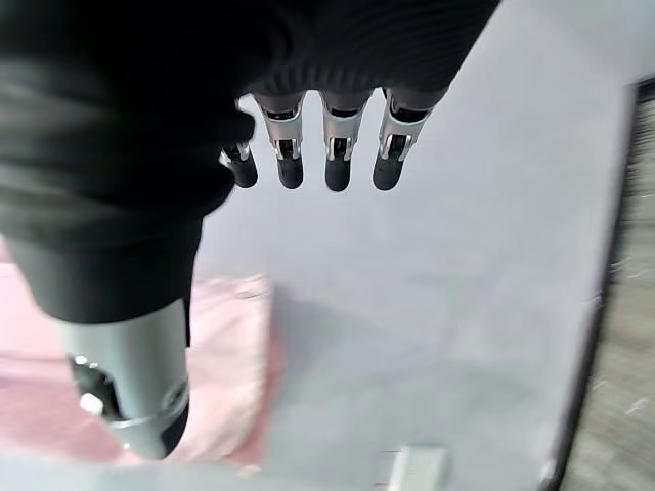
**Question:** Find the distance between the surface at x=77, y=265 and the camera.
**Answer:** The camera is 5.9 cm from the surface at x=77, y=265.

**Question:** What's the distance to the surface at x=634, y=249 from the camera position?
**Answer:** 60.7 cm from the camera.

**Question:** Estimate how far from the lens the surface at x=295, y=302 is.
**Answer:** It's roughly 47.4 cm from the lens.

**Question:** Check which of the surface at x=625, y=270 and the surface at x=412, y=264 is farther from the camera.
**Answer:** That would be the surface at x=625, y=270.

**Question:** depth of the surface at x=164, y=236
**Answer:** I'd estimate 6.2 cm.

